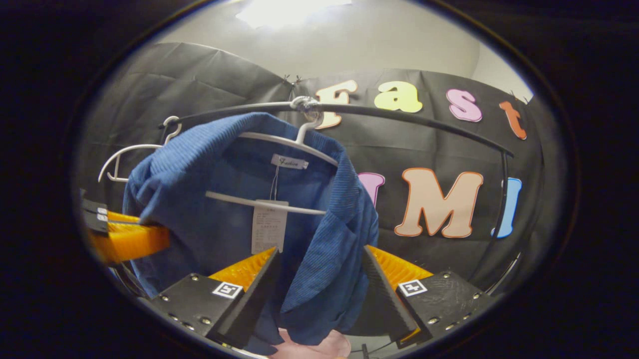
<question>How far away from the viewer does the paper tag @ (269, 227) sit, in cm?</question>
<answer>about 17.6 cm</answer>
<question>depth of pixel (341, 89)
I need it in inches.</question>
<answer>about 30.8 in</answer>
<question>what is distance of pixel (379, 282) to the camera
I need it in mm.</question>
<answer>about 81 mm</answer>
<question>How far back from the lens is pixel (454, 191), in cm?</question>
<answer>about 43.9 cm</answer>
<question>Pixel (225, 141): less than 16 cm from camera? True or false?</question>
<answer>true</answer>
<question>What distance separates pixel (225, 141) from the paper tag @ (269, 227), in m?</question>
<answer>about 0.120 m</answer>
